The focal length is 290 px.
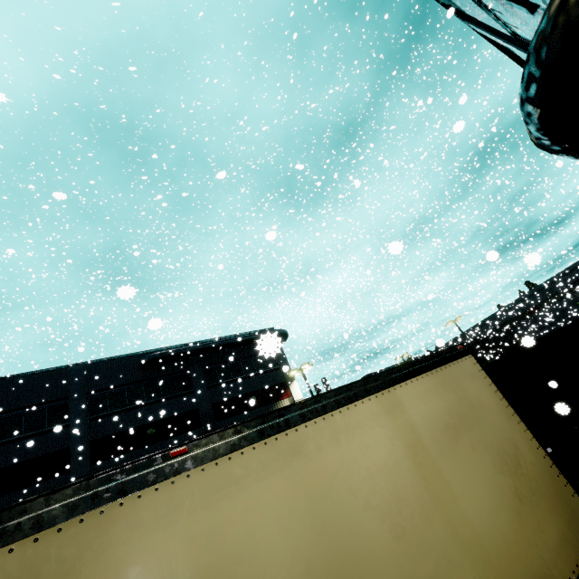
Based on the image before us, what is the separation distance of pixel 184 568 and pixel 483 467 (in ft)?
11.5

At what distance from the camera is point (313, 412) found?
124 inches

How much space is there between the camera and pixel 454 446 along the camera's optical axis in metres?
3.61

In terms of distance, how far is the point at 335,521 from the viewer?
103 inches

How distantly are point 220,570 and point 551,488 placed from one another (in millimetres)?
4320

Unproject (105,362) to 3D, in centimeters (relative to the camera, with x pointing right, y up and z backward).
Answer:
(-1399, -553, -2200)

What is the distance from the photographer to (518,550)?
311 centimetres

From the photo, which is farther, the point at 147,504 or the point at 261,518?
the point at 261,518

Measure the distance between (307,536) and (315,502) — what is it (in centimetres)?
26

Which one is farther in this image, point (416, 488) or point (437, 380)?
point (437, 380)

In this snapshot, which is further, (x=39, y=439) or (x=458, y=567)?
(x=39, y=439)

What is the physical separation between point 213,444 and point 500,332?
189ft

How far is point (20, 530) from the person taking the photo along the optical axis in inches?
73.7

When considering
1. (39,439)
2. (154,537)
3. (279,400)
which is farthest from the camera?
(279,400)

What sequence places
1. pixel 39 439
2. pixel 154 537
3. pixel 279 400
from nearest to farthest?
pixel 154 537
pixel 39 439
pixel 279 400

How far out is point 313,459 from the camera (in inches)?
113

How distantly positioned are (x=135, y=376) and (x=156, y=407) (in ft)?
9.69

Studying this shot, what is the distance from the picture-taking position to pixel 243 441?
2707 millimetres

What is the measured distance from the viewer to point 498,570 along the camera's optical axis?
290 cm

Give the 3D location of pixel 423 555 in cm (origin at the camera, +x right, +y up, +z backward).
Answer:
(126, -250, -272)

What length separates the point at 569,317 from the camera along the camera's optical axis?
154ft

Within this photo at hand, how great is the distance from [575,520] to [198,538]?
464cm

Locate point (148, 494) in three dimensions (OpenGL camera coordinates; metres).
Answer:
(-1.08, -1.58, -2.23)
